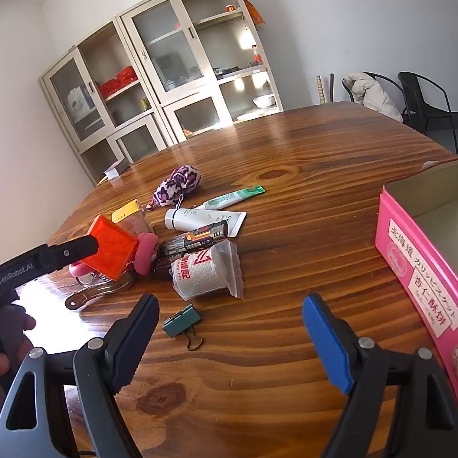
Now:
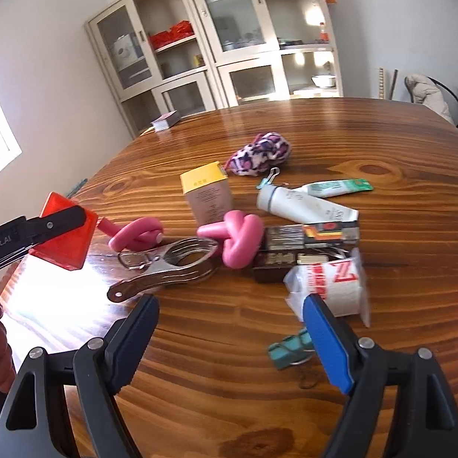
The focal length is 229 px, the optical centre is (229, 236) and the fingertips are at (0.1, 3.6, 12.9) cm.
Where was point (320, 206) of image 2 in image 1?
[211, 216]
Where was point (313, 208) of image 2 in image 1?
[205, 219]
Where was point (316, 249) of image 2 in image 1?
[196, 248]
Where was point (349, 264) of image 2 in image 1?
[207, 250]
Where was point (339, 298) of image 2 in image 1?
[201, 275]
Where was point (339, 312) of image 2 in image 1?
[209, 288]
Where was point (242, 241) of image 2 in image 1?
[140, 253]
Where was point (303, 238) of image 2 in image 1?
[184, 242]
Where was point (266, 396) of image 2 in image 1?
[165, 359]
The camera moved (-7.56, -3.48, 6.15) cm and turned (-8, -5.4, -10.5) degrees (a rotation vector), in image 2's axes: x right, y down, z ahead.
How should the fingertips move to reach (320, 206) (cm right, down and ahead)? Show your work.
In image 1: (211, 216)
Lens distortion: too large to triangulate
Depth ~ 20.7 cm
Right of the camera ~ 8.8 cm
Down from the camera ~ -2.9 cm
Offset = (right, down, depth) - fingertips = (8.8, -2.9, 20.7) - (0.1, 3.6, 12.9) = (8.7, -6.5, 7.8) cm
Is that point where the fingertips would close? no
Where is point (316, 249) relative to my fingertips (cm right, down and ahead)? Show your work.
In image 1: (196, 248)
Lens distortion: small
Without the rotation = (196, 248) rotated by (8, 5.4, 10.5) degrees = (219, 212)
Shift in x = 219 - 316 = -97 px
Pixels from centre = 219 - 229 = -10 px
Depth = (focal length * move right - pixels from centre * move ahead) / shift = (229 * (-7.56) - (-10) * 6.15) / (-97) = (-1731.24 - (-61.5)) / (-97) = -1669.74 / (-97) = 17.2 cm
Right of the camera ~ 6.9 cm
Down from the camera ~ 1.1 cm
Offset = (right, down, depth) - fingertips = (6.9, 1.1, 17.2) - (0.1, 3.6, 12.9) = (6.8, -2.5, 4.3) cm
Is that point where the fingertips would close? no
